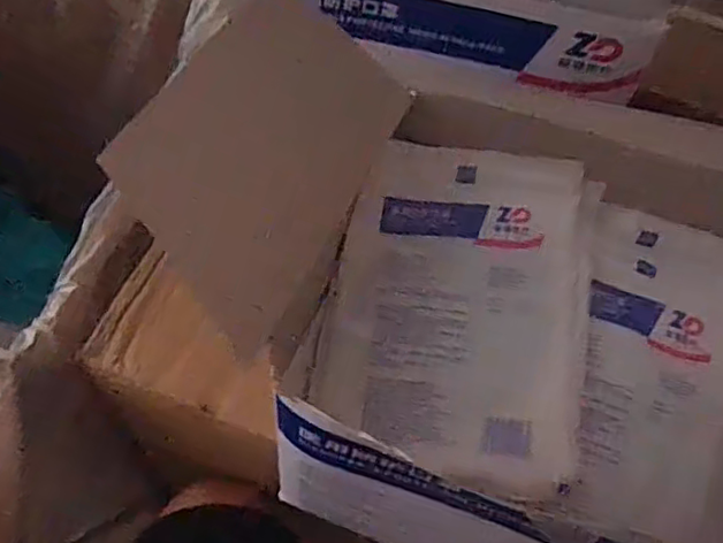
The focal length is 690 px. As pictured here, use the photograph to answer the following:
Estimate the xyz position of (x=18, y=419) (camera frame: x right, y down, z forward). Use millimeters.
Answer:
(-236, 102, 478)

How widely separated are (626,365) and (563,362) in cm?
3.9

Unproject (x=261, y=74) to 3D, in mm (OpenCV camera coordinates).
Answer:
(-76, -151, 532)

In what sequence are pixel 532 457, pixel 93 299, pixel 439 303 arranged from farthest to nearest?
pixel 93 299, pixel 439 303, pixel 532 457

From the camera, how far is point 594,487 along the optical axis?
34.5 centimetres

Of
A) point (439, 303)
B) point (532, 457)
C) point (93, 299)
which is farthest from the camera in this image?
point (93, 299)

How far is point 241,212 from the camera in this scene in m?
0.517

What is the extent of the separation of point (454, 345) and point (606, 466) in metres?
0.097

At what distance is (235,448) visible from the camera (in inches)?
21.67

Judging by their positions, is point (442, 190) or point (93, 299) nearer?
point (442, 190)

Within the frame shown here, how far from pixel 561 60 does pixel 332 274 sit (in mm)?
214

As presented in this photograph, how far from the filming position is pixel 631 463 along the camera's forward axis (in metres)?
0.357

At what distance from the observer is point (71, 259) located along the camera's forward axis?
19.86 inches

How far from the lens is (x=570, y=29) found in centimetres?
43.9

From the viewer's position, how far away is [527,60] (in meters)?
0.463

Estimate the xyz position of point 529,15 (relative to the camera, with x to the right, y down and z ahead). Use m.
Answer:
(0.106, -0.162, 0.439)

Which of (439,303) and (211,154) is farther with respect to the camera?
(211,154)

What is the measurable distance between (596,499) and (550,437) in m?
0.037

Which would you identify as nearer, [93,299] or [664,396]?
[664,396]

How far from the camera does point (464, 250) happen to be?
0.393 meters

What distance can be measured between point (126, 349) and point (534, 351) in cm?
28.1

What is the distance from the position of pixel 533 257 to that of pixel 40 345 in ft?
1.087

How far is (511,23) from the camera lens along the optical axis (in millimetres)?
448
